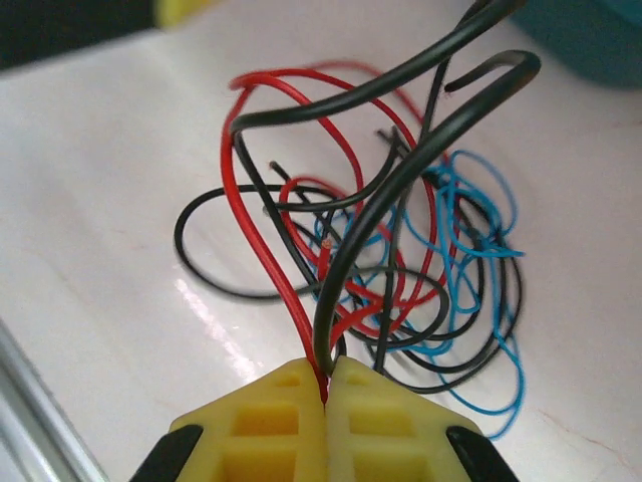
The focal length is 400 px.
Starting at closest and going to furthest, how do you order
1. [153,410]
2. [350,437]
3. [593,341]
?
[350,437] → [593,341] → [153,410]

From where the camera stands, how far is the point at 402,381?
204 mm

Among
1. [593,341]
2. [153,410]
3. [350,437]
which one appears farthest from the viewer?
[153,410]

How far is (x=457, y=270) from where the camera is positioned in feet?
0.661

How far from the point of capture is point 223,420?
6.6 cm

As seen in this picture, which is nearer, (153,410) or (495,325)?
(495,325)

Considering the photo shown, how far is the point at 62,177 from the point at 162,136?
7.6cm

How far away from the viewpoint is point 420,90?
21.3 cm

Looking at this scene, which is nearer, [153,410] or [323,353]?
[323,353]

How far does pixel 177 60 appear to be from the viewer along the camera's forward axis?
0.803ft

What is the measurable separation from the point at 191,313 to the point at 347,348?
0.094 metres

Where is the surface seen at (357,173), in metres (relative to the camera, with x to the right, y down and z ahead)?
(0.021, -0.037, 0.215)

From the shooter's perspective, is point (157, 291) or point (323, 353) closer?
point (323, 353)

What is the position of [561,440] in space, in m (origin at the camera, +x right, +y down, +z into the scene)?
(0.117, 0.096, 0.188)

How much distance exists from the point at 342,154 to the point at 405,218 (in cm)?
5.0

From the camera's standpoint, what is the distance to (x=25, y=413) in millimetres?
247

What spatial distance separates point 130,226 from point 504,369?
0.742 ft

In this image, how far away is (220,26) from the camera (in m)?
0.240

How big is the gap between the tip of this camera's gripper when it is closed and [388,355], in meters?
0.121

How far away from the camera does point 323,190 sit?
0.716 ft

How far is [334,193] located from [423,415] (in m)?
0.161

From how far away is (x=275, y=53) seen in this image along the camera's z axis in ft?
0.760

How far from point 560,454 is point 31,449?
0.300 meters

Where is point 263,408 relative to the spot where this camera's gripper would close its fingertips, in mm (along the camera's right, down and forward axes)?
(-12, -3, -22)

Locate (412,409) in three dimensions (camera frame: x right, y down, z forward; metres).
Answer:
(0.017, 0.030, 0.069)

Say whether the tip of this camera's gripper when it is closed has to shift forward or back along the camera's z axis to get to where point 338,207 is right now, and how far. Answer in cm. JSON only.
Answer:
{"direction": "forward", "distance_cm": 11.2}

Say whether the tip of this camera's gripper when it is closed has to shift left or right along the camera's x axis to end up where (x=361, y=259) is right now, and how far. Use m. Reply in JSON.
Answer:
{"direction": "right", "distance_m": 0.022}
